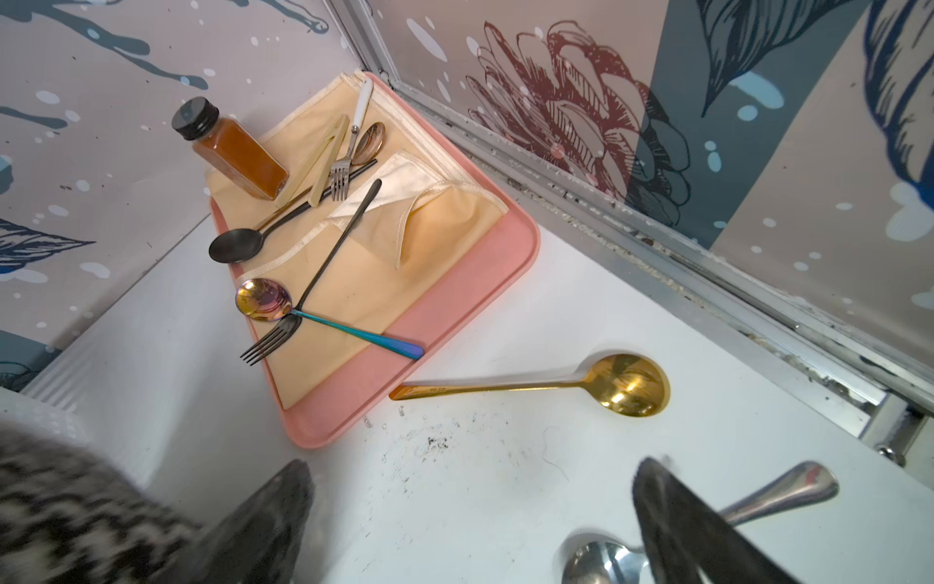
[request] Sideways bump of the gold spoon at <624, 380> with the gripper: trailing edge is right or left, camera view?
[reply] left
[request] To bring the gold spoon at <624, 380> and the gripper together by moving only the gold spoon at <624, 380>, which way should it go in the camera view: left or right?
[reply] left
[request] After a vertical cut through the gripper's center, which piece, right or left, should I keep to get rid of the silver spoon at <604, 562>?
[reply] left
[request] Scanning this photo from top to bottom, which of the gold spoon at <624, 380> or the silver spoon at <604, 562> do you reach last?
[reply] the silver spoon
